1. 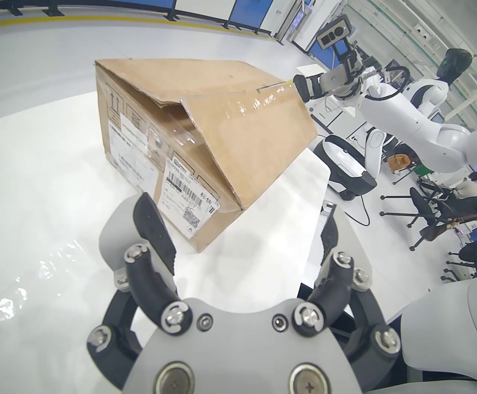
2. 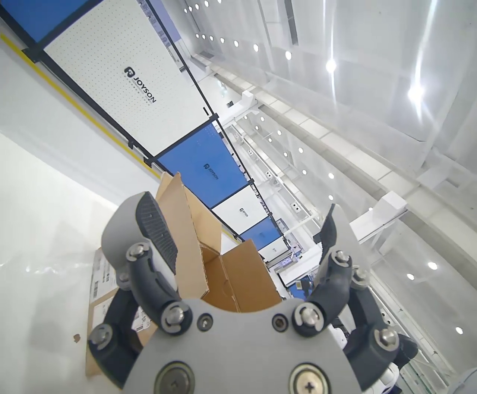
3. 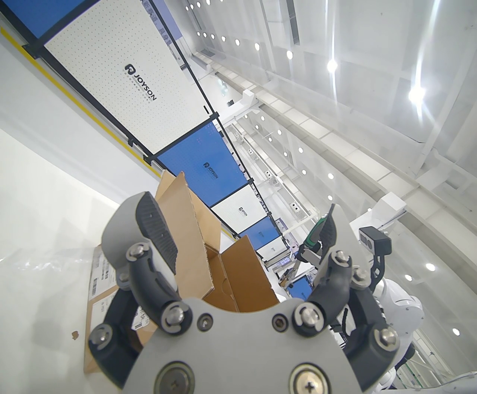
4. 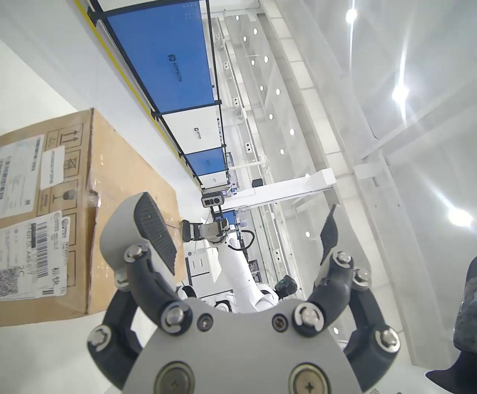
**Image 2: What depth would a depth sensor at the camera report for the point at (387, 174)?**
About 4.487 m

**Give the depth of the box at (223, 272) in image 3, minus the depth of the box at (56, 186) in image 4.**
0.363 m

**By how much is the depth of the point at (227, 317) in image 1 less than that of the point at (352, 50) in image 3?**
3.592 m

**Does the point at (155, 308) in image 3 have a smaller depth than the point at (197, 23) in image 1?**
Yep

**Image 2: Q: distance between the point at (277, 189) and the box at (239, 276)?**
About 6.941 m

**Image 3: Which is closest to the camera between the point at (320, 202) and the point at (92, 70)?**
The point at (92, 70)

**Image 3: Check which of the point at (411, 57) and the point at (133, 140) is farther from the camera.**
The point at (411, 57)

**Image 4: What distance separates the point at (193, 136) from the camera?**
About 3.619 m

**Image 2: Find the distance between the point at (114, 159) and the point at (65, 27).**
About 1.191 m

